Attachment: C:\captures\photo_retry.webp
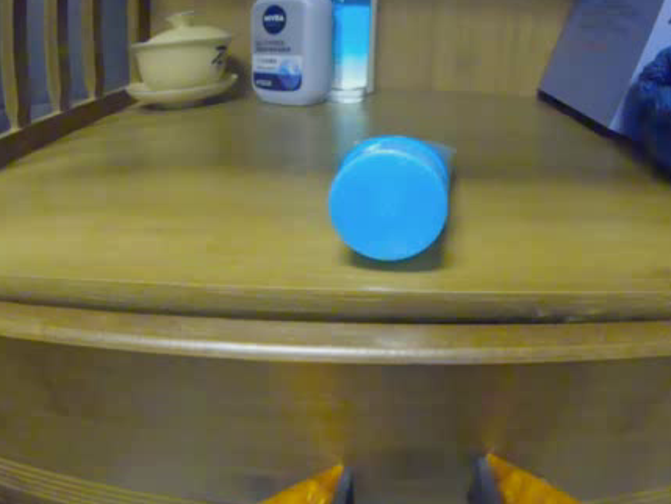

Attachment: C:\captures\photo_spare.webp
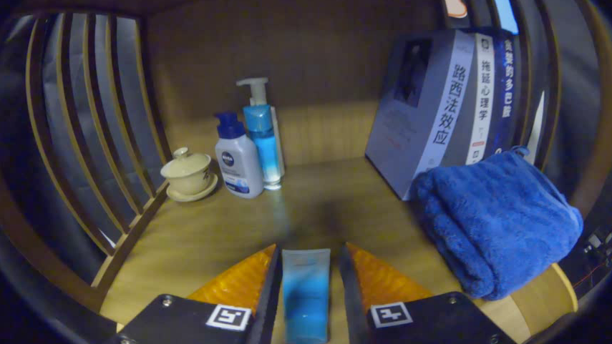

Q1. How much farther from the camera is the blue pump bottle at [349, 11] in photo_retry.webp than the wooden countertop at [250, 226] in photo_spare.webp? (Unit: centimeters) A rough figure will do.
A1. 6 cm

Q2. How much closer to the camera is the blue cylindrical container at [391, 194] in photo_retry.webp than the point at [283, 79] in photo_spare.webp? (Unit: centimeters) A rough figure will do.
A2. 22 cm

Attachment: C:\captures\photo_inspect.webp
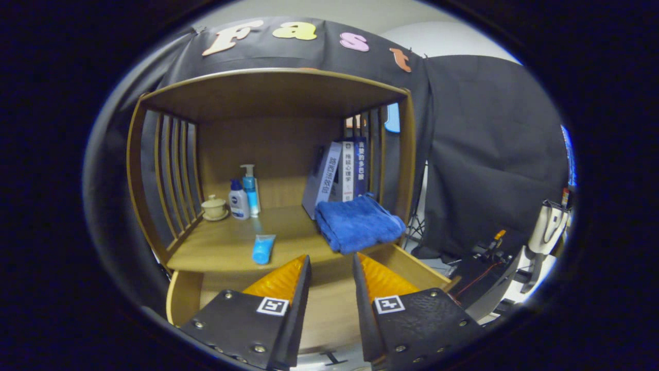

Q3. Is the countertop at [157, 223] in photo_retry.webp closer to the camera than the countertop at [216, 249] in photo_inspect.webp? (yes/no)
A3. Yes

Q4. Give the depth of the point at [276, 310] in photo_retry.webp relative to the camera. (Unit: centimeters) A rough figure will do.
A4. 13 cm

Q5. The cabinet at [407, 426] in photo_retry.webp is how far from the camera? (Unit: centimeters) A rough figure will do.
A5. 13 cm

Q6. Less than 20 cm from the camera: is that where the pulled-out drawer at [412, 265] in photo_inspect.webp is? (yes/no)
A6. No

